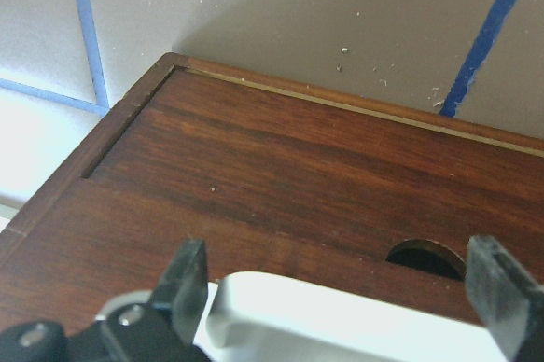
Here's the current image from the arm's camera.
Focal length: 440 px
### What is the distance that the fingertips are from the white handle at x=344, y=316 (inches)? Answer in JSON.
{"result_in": 1.0}

